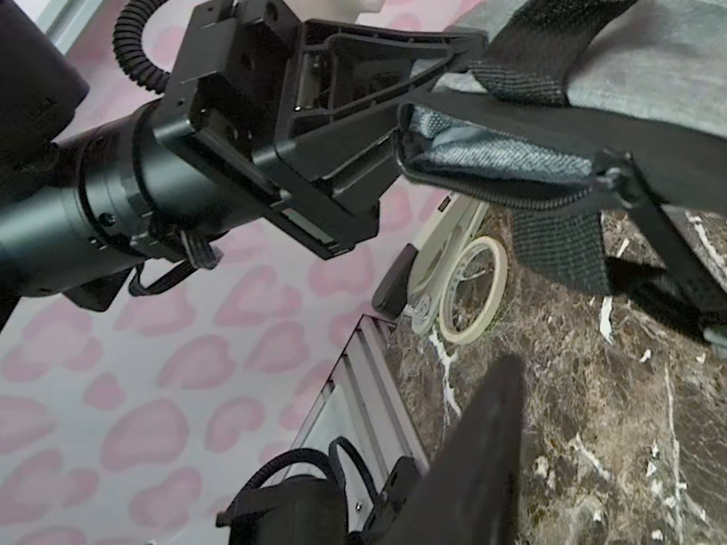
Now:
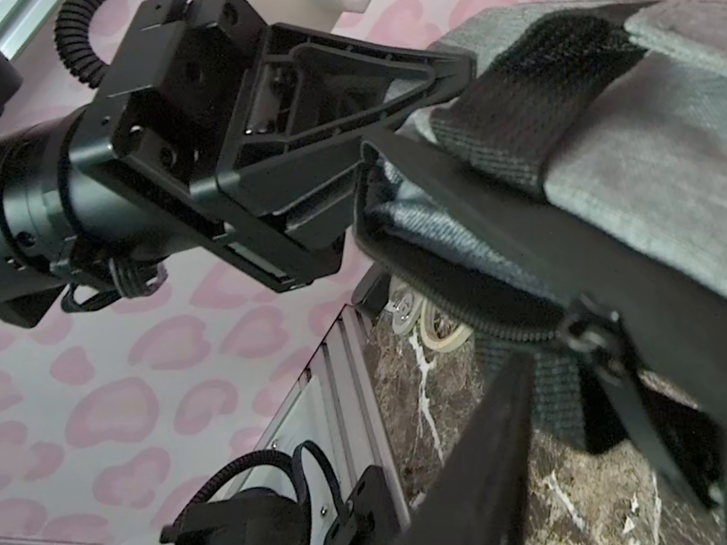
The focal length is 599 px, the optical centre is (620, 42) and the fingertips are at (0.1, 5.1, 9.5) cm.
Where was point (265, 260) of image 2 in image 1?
[314, 226]
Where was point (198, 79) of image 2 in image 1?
[250, 67]
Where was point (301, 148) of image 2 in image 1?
[345, 117]
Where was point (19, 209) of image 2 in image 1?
[100, 194]
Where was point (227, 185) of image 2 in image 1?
[285, 153]
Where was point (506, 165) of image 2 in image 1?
[535, 83]
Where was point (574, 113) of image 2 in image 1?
[582, 42]
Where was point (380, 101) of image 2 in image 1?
[406, 77]
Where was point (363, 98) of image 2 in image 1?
[389, 79]
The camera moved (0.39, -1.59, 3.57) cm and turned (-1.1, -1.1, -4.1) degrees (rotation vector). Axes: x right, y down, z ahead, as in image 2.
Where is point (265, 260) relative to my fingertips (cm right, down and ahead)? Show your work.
Match in image 1: (314, 226)
Lens distortion: small
Without the rotation = (314, 226) rotated by (1.1, 1.1, 4.1) degrees = (318, 190)
Disparity in y = 190 - 260 = -70 px
Pixels from centre = 190 - 42 = 148 px
Depth = (focal length * move down - pixels from centre * move ahead) / disparity = (599 * (-1.59) - 148 * 3.57) / (-70) = (-952.41 - 528.36) / (-70) = -1480.77 / (-70) = 21.2 cm
Right of the camera ≈ -12.6 cm
Down from the camera ≈ 7.2 cm
From the fingertips = (right, down, depth) - fingertips = (-12.6, 7.2, 21.2) - (0.1, 5.1, 9.5) = (-12.7, 2.1, 11.7) cm
Between the fingers? no
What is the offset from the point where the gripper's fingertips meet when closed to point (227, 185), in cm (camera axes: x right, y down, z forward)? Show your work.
Match in image 1: (285, 153)
Lens distortion: small
Without the rotation = (285, 153) rotated by (1.1, 1.1, 4.1) degrees = (294, 117)
Disparity in y = 117 - 185 = -68 px
Pixels from centre = 117 - 42 = 75 px
Depth = (focal length * move down - pixels from centre * move ahead) / disparity = (599 * (-1.59) - 75 * 3.57) / (-68) = (-952.41 - 267.75) / (-68) = -1220.16 / (-68) = 17.9 cm
Right of the camera ≈ -11.8 cm
Down from the camera ≈ 4.0 cm
From the fingertips = (right, down, depth) - fingertips = (-11.8, 4.0, 17.9) - (0.1, 5.1, 9.5) = (-11.9, -1.1, 8.4) cm
Between the fingers? no
